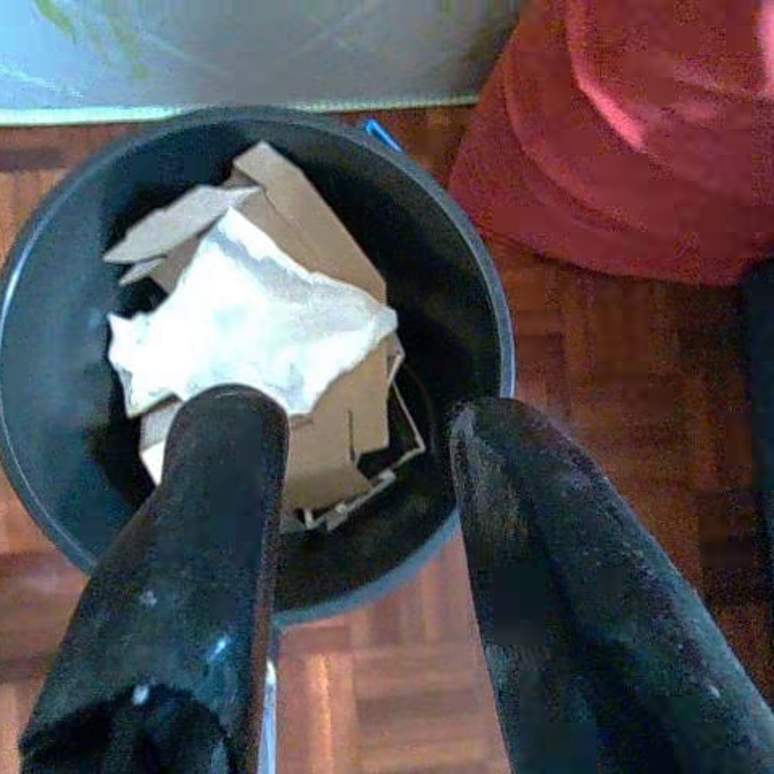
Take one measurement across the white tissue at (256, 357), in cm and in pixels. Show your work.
Actual size ≈ 14.3 cm
Edges: (179, 279), (309, 411)
Size in pixels = √((309 - 179)² + (411 - 279)²) = 185 px
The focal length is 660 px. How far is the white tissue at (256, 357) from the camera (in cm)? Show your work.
Depth = focal length × actual size / size in pixels = 660 × 14.3 / 185 = 51.0 cm
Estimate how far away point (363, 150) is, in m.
0.407
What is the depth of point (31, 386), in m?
0.400
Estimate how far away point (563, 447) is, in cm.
8.3
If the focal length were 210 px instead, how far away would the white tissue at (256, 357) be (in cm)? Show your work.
Depth = focal length × actual size / size in pixels = 210 × 14.3 / 185 = 16.2 cm
